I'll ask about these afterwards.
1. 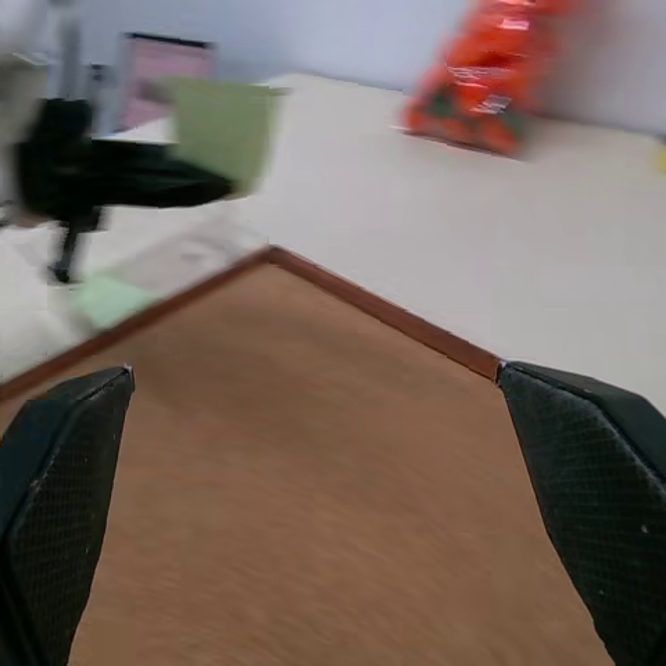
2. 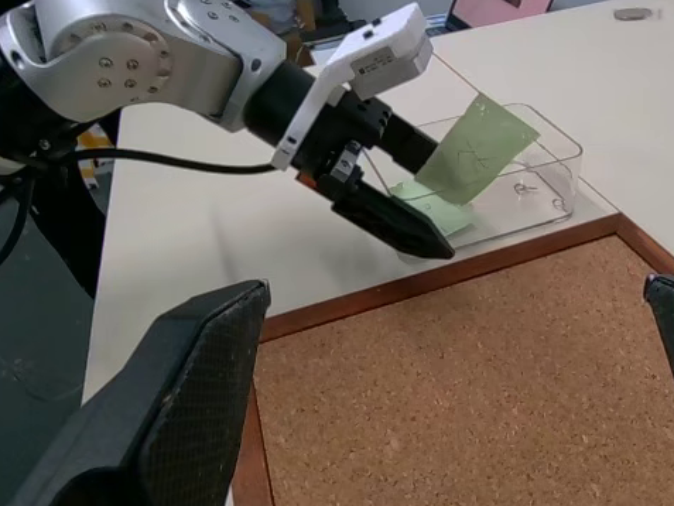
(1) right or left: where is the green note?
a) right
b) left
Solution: a) right
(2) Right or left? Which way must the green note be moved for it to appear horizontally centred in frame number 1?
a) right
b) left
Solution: a) right
